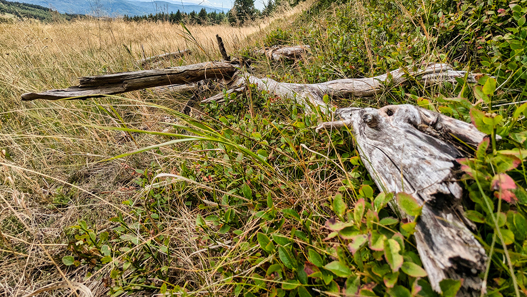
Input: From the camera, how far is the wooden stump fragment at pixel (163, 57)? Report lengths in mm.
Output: 1804 millimeters or so.
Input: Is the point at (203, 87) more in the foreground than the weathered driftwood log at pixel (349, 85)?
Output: No
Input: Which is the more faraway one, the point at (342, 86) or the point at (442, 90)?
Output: It's the point at (342, 86).
